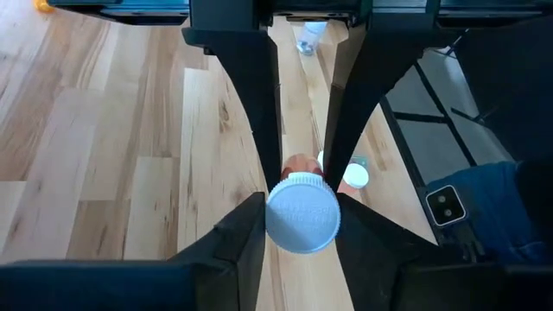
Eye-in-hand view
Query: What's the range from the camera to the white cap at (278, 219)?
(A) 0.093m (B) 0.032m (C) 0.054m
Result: (A) 0.093m
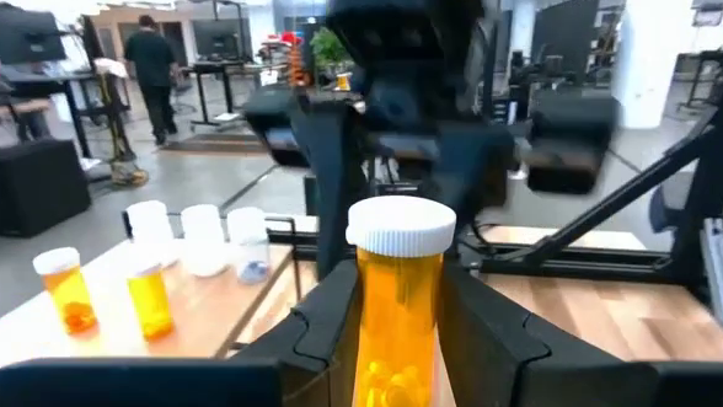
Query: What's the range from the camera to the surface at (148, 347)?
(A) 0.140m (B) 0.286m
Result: (B) 0.286m
